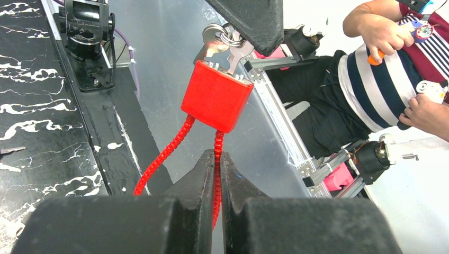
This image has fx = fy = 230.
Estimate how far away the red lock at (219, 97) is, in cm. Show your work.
True size ≈ 3.4 cm
Edge pixels: (189, 83), (242, 109)
Size in the image = √((242 - 189)² + (109 - 83)²) = 59 px
Depth = focal length · true size / size in the image = 230 · 3.4 / 59 = 13.3 cm
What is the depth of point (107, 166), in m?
0.441
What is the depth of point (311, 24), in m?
0.870
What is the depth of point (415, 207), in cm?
177.8
